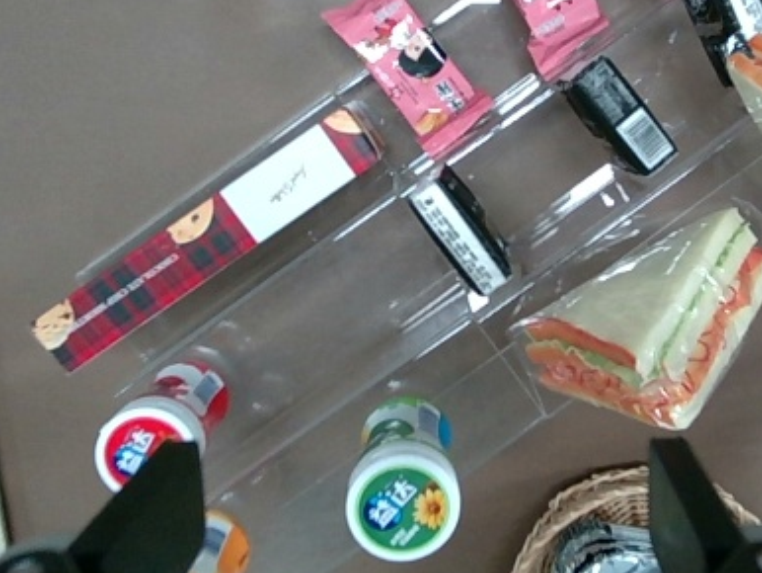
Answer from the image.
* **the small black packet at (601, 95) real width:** 3.3 centimeters
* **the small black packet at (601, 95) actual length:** 7.3 centimeters
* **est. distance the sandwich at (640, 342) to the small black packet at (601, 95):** 15.5 centimeters
